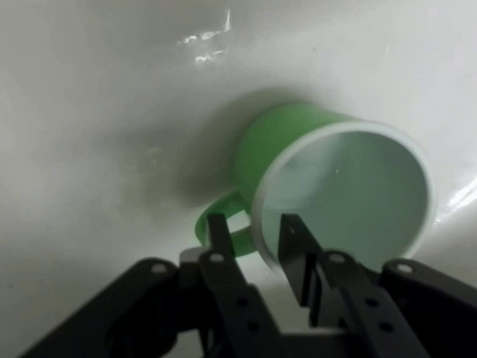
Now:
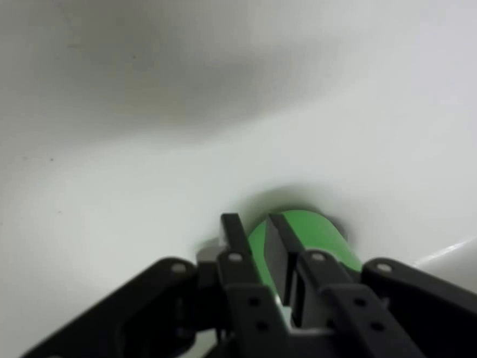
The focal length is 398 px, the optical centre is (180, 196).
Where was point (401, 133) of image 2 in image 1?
[406, 26]
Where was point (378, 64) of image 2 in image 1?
out of view
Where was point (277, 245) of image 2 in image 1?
on the gripper
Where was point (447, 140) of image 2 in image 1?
[464, 41]
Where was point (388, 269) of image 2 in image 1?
on the gripper
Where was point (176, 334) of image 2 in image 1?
on the gripper
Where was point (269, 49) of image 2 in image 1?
out of view
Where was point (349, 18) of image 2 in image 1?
out of view
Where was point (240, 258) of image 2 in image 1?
on the gripper
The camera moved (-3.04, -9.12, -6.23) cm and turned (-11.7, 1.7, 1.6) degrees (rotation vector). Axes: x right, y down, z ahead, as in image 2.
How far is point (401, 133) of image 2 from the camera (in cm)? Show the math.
In image 1: (406, 26)
Lens distortion: small
Without the rotation = (406, 26) rotated by (11.7, -1.7, -1.6) degrees = (410, -84)
Parallax in y = -84 − 133 = -217 px
Pixels from centre = -84 − 196 = -280 px
Depth = (focal length × move down − pixels from centre × move ahead) ÷ parallax = (398 × (-9.12) − (-280) × (-6.23)) ÷ (-217) = (-3629.76 − 1744.4) ÷ (-217) = -5374.16 ÷ (-217) = 24.8 cm
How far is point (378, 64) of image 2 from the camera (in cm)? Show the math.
In image 1: out of view, so can't triangulate
Depth ≈ 22.1 cm
